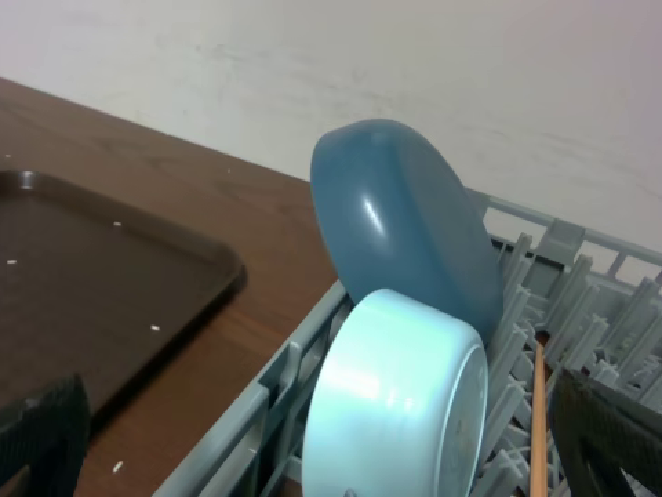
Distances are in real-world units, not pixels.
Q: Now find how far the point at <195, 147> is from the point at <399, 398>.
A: 59.9 cm
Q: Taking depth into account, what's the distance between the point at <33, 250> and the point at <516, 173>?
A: 52.8 cm
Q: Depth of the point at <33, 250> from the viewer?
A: 38.3 cm
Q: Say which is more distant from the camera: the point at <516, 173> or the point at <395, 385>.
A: the point at <516, 173>
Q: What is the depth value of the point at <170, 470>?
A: 24.7 cm
